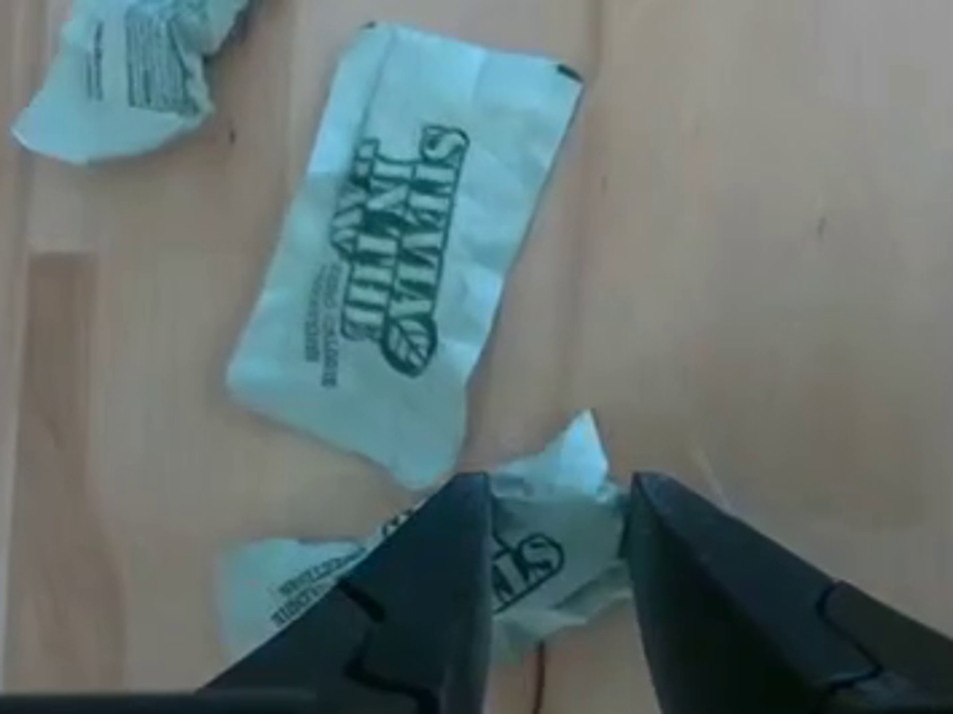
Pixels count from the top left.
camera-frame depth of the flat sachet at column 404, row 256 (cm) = 11.7
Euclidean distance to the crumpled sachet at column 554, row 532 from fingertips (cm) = 0.4
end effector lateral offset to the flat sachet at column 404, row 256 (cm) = left by 2.3
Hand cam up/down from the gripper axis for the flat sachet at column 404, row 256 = up
